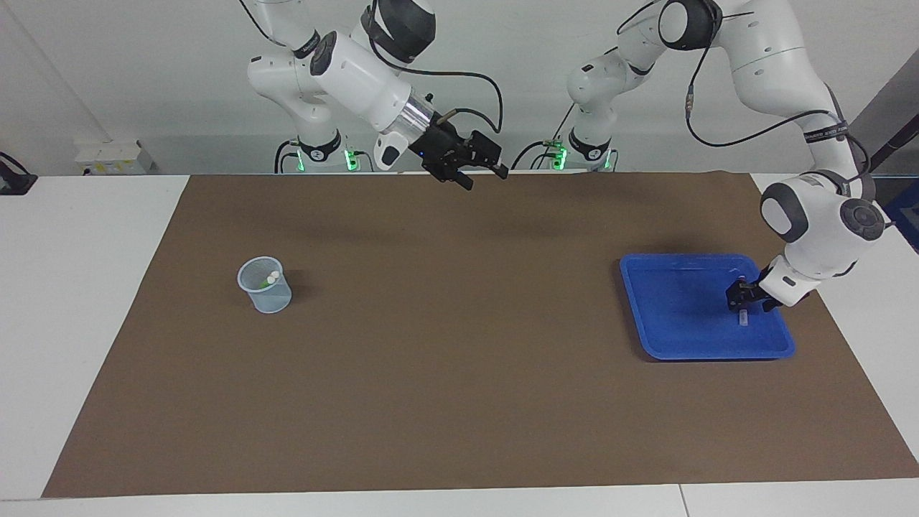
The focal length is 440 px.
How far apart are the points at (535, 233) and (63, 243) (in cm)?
116.2
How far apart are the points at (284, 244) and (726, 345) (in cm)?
104.2
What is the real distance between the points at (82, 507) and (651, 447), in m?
1.013
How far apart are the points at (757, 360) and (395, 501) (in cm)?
78.5
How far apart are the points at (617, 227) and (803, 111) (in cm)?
44.8
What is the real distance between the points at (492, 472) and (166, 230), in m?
0.967
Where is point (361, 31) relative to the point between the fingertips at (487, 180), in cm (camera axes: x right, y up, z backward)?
-19.6, 19.4, 15.3
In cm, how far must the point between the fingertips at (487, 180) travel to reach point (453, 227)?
34.1
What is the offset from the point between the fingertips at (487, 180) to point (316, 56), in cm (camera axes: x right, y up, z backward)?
-24.8, 13.8, 19.4
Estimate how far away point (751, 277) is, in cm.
103.7
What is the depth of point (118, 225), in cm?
111.0
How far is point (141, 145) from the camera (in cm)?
186.7
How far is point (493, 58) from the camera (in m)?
1.640
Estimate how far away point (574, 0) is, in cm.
148.4
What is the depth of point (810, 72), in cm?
74.5
